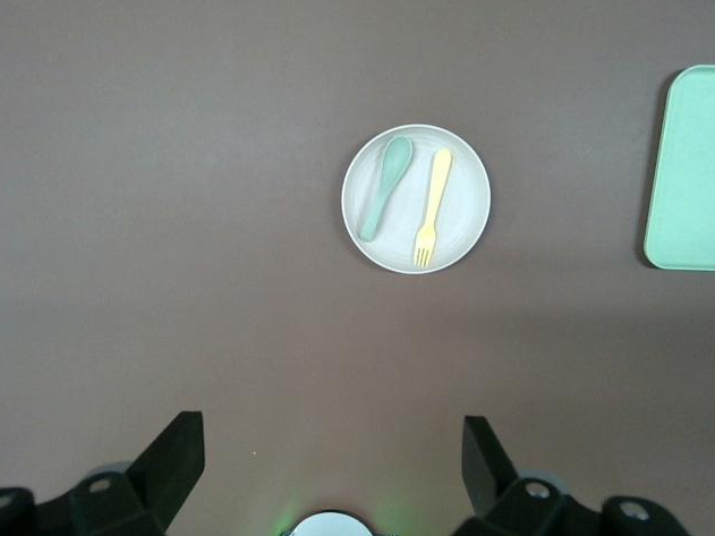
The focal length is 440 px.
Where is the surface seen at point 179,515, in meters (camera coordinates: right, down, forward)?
(-0.295, 0.410, 0.719)

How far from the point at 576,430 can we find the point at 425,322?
0.940 feet

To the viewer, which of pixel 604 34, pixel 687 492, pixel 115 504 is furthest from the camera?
pixel 687 492

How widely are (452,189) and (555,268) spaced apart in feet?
0.61

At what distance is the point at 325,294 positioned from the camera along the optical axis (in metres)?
0.64

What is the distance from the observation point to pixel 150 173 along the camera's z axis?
62.4 centimetres

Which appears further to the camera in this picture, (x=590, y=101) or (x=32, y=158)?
(x=32, y=158)

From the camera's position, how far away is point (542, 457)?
0.67m

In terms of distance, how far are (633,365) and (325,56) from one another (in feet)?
2.04

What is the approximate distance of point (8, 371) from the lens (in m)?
0.69

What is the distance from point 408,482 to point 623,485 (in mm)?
333

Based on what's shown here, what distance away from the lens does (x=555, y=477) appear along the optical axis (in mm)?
670

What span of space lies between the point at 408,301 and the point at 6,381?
643 mm

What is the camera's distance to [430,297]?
0.64 metres

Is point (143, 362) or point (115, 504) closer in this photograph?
point (115, 504)

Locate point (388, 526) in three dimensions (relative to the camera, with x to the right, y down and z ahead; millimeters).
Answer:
(50, 420, 702)

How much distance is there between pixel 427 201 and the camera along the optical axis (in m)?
0.61

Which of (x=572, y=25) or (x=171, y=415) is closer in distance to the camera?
(x=572, y=25)

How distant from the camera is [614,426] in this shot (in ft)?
2.14

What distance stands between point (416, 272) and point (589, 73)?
34.7 cm

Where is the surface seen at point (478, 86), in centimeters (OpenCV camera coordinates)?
(16.2, -24.1, 58.4)

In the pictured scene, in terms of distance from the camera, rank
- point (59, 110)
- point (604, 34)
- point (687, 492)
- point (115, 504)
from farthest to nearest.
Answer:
point (687, 492), point (59, 110), point (604, 34), point (115, 504)

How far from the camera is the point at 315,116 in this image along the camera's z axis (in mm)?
601
